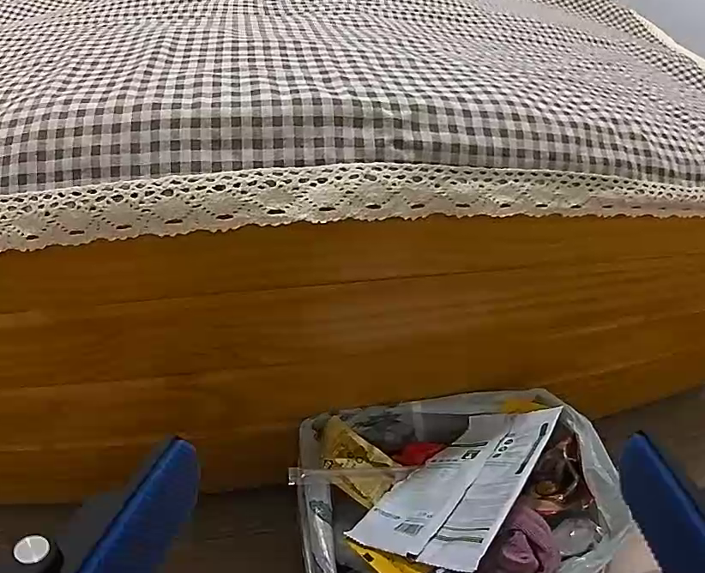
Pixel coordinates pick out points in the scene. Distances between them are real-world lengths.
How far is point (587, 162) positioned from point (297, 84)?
214 mm

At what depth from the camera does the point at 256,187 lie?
1.005 feet

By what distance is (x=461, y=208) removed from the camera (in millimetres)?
339

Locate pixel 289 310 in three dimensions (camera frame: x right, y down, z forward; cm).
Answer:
(-4.4, 1.6, 36.6)

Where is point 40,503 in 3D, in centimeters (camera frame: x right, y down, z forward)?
(-35.1, 23.5, 47.5)

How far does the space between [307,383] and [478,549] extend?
7.40 inches

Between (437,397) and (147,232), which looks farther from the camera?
(437,397)

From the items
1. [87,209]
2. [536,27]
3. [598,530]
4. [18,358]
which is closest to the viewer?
[87,209]

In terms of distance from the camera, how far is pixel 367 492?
421mm

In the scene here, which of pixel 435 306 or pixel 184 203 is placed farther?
pixel 435 306

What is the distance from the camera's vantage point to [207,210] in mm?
301

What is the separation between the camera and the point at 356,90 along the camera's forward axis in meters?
0.33

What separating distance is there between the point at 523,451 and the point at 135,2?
28.25 inches

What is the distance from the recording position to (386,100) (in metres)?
0.33

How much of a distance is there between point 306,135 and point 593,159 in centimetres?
20.8

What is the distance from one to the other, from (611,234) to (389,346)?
0.20 m

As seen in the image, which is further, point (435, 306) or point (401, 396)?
point (401, 396)

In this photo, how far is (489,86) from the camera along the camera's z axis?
36.6 cm

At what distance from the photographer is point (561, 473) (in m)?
0.43

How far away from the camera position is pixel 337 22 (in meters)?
0.51

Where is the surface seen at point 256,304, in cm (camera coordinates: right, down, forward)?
(-6.6, 1.2, 35.4)

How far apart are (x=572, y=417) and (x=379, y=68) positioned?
34.9 cm

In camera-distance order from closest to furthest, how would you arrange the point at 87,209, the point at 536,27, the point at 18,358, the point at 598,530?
the point at 87,209 < the point at 18,358 < the point at 598,530 < the point at 536,27
